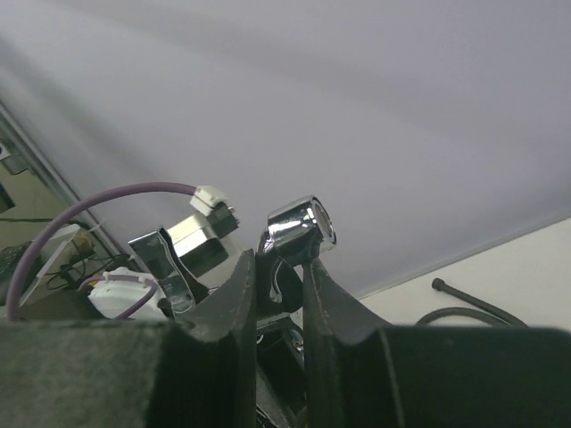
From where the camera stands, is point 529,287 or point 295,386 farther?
point 529,287

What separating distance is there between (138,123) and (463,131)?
0.602 metres

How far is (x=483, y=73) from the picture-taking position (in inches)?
24.00

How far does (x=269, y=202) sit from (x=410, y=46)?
0.376 metres

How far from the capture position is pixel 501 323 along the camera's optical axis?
53.3cm

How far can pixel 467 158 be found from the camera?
678mm

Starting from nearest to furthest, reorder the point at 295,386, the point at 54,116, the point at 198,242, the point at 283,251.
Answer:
the point at 283,251, the point at 198,242, the point at 295,386, the point at 54,116

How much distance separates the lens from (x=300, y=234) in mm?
133

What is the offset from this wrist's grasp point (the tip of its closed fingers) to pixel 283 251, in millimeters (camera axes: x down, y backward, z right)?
(-5, 15, 0)

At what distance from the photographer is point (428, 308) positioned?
0.633 meters

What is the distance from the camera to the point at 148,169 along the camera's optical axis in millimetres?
664

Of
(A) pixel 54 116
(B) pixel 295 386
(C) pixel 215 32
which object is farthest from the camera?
(A) pixel 54 116

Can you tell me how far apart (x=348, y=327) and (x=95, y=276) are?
502mm

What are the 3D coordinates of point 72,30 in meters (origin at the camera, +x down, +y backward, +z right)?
(-0.302, -0.555, -0.344)

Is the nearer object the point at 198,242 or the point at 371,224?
the point at 198,242

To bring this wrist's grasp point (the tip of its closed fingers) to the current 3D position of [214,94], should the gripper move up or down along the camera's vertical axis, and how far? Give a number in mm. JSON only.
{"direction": "up", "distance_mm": 235}

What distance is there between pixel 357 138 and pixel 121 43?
434 millimetres

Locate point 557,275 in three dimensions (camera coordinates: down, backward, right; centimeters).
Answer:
(9.5, -57.0, 44.8)

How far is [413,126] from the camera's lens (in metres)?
0.647

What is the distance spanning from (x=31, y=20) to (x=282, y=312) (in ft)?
2.197

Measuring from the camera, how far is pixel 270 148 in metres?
0.654

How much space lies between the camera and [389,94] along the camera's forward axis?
0.619 meters

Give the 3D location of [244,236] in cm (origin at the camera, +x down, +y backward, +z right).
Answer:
(3.9, -73.6, -8.8)

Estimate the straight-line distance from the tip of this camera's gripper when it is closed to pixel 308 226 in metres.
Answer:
0.024

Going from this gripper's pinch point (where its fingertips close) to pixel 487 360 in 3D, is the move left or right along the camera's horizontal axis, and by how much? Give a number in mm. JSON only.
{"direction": "right", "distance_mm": 20}

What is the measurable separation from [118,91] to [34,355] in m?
0.667

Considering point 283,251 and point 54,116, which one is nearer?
point 283,251
